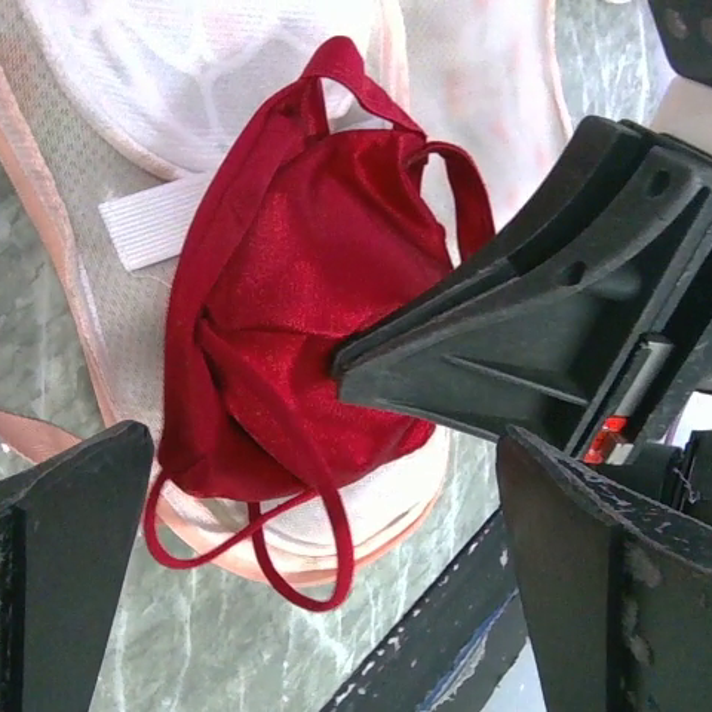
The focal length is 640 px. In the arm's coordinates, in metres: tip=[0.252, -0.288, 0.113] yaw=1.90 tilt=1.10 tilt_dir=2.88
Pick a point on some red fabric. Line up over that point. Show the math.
Red fabric: at (315, 236)
Where the gripper would land: (198, 413)
Gap right in the image ~ 0.049 m
Gap up in the image ~ 0.055 m
Image right, in the arm's axes = (cos(yaw), sin(yaw)) = (cos(1.90), sin(1.90)) = (-0.323, 0.946)
Image up, in the arm's axes = (-sin(yaw), cos(yaw)) = (-0.946, -0.323)
Move = gap right * image right + gap up * image up = 0.049 * (-0.323, 0.946) + 0.055 * (-0.946, -0.323) = (-0.068, 0.029) m
Target = tip + move = (0.252, -0.288) + (-0.068, 0.029) = (0.184, -0.259) m
Length of the move = sqrt((-0.068)**2 + 0.029**2) = 0.074 m
Lined up already (within 0.02 m)? 0.074 >= 0.02, so no
